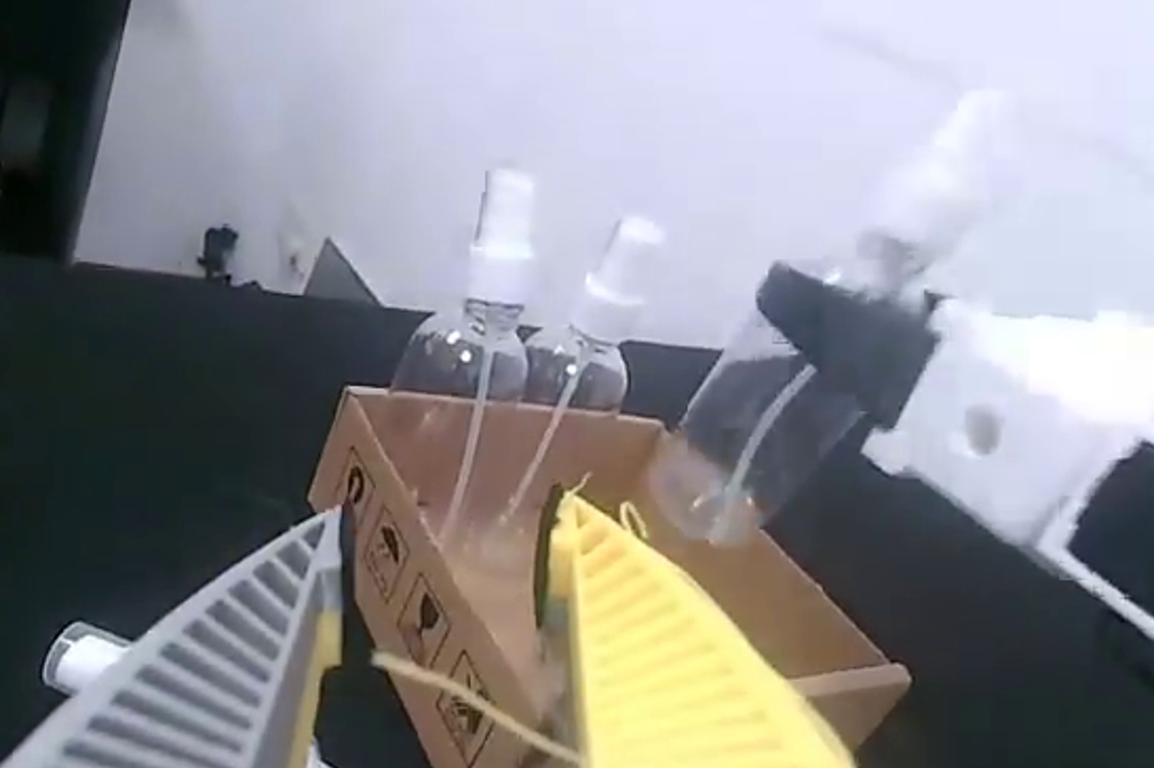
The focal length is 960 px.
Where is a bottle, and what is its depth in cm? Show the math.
Position in the image: (465, 353)
Endpoints: (418, 327), (527, 378)
Apparent size = √((527 - 418)² + (378 - 327)²) = 120 px
Physical size ≈ 4.1 cm
Distance from the camera = focal length × physical size / apparent size = 960 × 4.1 / 120 = 32.8 cm
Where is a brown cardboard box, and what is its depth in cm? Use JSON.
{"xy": [431, 615], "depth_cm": 28.9}
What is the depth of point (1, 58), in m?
1.374
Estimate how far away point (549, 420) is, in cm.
34.8
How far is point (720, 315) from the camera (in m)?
0.841
